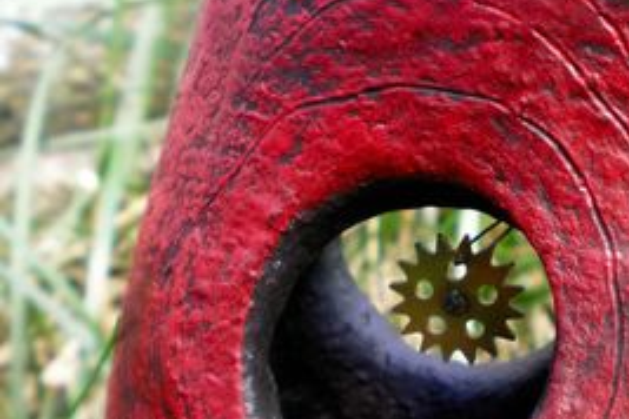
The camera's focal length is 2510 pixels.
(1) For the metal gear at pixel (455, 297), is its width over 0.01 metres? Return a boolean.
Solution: True
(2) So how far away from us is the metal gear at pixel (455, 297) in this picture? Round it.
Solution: Estimated at 45 centimetres.
